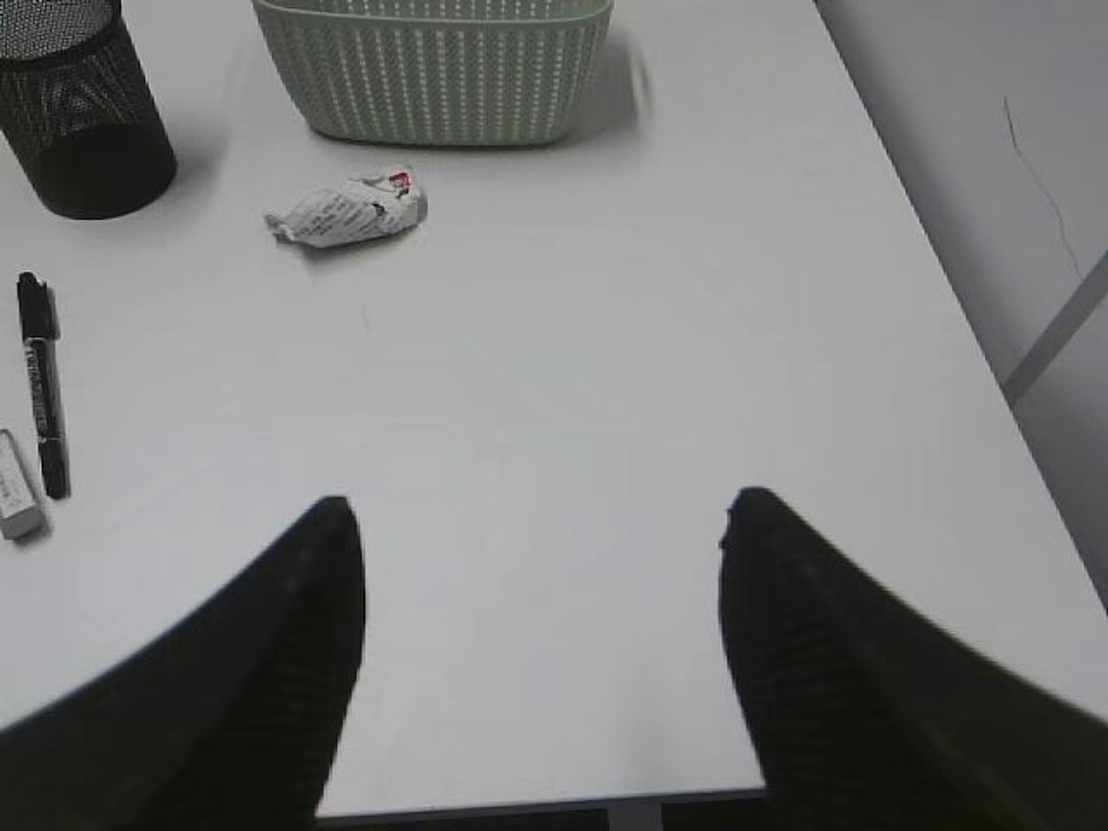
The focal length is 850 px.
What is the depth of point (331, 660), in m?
0.10
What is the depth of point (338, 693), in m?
0.11
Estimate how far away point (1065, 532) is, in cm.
37.6
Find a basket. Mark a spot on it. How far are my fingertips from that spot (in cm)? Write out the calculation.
Where the fingertips would meet: pixel (549, 562), depth ≈ 12.1 cm
Basket: pixel (374, 70), depth ≈ 46.5 cm
Ahead = object depth − fingertip depth = 46.5 − 12.1 = 34.4 cm
Right of the fingertips ≈ -9.8 cm
Down from the fingertips ≈ -19.7 cm
Straight-line distance = √(ahead² + right² + down²) = √(34.4² + (-9.8)² + (-19.7)²) = 40.8 cm
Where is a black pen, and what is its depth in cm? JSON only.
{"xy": [37, 310], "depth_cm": 41.7}
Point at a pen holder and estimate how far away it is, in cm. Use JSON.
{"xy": [82, 128], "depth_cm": 43.2}
